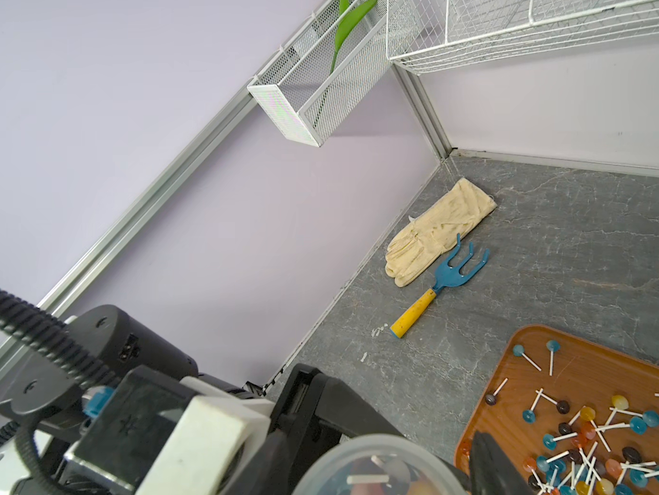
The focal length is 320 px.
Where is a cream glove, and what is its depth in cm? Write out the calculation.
Position in the image: (440, 226)
Opposite edges: (386, 273), (482, 190)
Size in pixels = sqrt((482 - 386)**2 + (273 - 190)**2) = 127 px
True size ~ 24.6 cm
Distance = focal length * true size / size in pixels = 320 * 24.6 / 127 = 62.0 cm
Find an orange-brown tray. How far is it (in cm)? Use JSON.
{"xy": [619, 378], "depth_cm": 37.0}
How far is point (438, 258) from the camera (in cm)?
62.9
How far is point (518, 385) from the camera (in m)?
0.424
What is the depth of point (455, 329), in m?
0.526
